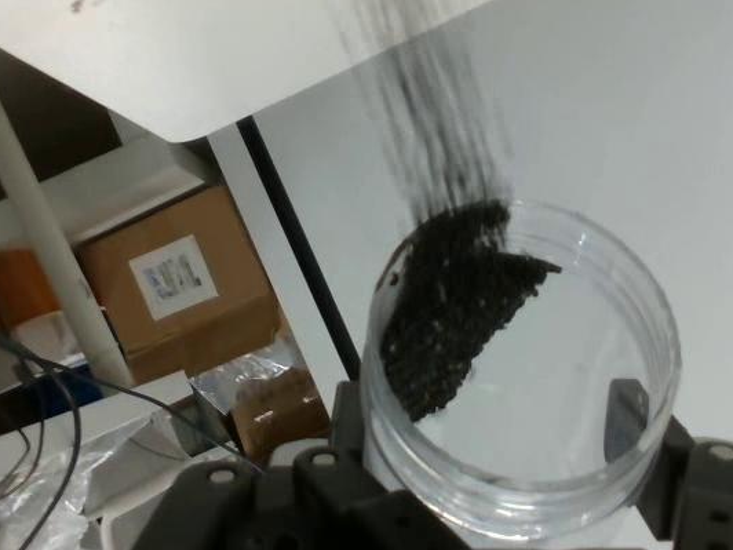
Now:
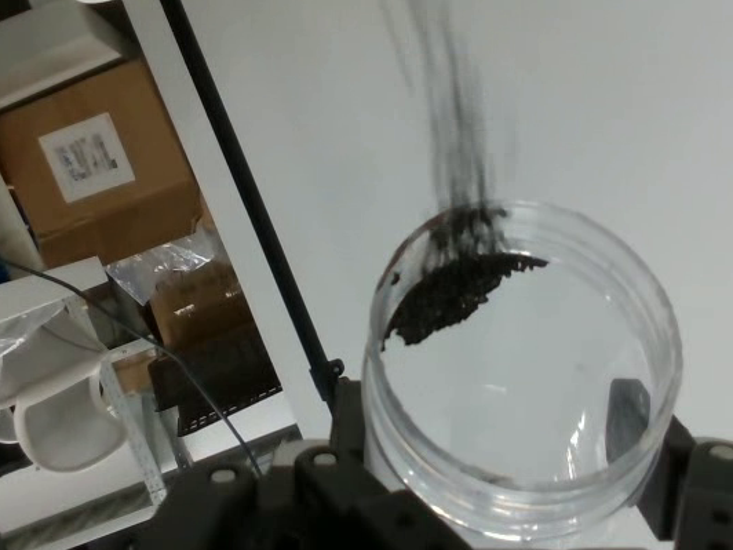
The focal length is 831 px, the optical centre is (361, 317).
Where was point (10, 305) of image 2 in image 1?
[103, 421]
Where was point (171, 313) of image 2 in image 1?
[251, 420]
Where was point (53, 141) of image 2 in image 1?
[142, 263]
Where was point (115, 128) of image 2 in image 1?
[199, 249]
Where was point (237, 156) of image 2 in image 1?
[314, 271]
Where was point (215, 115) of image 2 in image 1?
[292, 234]
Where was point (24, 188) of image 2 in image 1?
[115, 308]
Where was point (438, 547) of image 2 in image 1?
on the gripper
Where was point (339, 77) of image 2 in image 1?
[408, 191]
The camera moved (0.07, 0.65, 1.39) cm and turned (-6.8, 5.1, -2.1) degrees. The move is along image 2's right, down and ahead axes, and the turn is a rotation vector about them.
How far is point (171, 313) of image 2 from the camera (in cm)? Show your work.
In image 1: (251, 420)
Lens distortion: small
Without the rotation = (251, 420) rotated by (6.8, -5.1, 2.1) degrees = (174, 316)
Parallax in x = 174 − 171 = 3 px, too small to triangulate
Estimated depth ≈ 157.6 cm
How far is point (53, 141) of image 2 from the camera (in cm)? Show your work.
In image 1: (142, 263)
Lens distortion: small
Without the rotation = (142, 263) rotated by (6.8, -5.1, 2.1) degrees = (61, 150)
Parallax in y = 150 − 141 = 9 px, too small to triangulate
Estimated depth ≈ 109.1 cm
